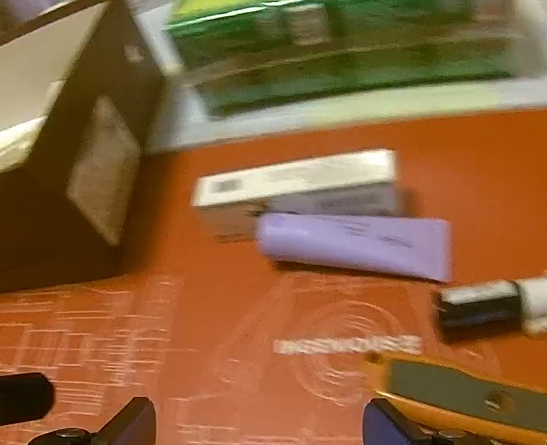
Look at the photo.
the spot at (131,422) observed depth (centimeters)	11.2
the spot at (505,293) to the spot at (109,42) straight line (centimeters)	35.0
z offset the spot at (119,192) from the spot at (505,293) (centimeters)	14.3
distance from the spot at (231,214) to the spot at (1,380) (centimeters)	19.4
the spot at (235,264) depth (from camera) (centimeters)	34.4
depth order the spot at (231,214) vs the spot at (1,380) - farther	spot at (231,214)
measured depth of the spot at (109,42) (centimeters)	40.7
